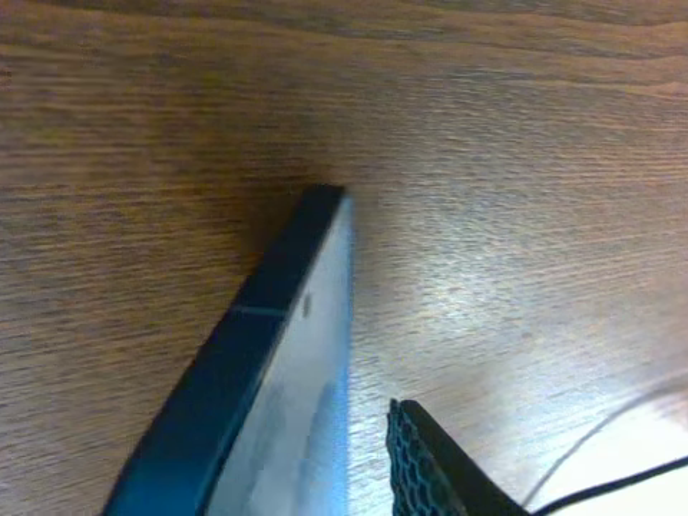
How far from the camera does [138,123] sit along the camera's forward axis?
0.254 feet

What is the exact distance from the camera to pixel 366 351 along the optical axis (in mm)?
128

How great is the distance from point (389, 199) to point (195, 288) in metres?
0.048

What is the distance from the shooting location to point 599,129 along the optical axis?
0.431ft

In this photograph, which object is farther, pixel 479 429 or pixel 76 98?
pixel 479 429

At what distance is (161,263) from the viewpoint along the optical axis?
90 millimetres

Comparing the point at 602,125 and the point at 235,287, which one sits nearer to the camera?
the point at 235,287

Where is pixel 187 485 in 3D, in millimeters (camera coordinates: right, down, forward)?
(-14, 21, 41)

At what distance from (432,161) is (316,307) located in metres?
0.052

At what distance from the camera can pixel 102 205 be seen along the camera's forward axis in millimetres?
80

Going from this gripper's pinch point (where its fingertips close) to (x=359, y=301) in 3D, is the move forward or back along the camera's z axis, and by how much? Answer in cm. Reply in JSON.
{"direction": "forward", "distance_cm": 2.3}

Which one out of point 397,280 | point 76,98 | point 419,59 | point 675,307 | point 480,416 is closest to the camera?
point 76,98

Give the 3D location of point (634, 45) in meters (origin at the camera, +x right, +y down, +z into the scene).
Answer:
(0.076, -0.056, 0.123)

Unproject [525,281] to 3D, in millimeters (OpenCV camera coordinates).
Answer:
(57, 7, 146)

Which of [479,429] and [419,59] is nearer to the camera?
[419,59]

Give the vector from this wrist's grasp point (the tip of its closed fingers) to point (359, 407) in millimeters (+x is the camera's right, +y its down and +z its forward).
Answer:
(7, 10, 42)

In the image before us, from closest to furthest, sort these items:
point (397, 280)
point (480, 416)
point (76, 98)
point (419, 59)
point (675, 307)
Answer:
point (76, 98), point (419, 59), point (397, 280), point (480, 416), point (675, 307)

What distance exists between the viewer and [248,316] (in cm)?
6.2

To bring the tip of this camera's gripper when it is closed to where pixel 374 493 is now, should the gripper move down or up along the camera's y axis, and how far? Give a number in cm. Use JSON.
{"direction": "down", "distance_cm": 4.8}

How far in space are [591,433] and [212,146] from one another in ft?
0.744

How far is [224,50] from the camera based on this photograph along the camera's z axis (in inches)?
3.09

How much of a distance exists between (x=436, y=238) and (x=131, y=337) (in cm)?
7.6

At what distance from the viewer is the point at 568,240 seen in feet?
0.483

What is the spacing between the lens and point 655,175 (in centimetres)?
15.4

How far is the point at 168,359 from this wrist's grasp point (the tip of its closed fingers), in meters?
0.037

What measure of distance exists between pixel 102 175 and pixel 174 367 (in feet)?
0.148

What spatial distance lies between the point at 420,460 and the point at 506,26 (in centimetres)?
9.1
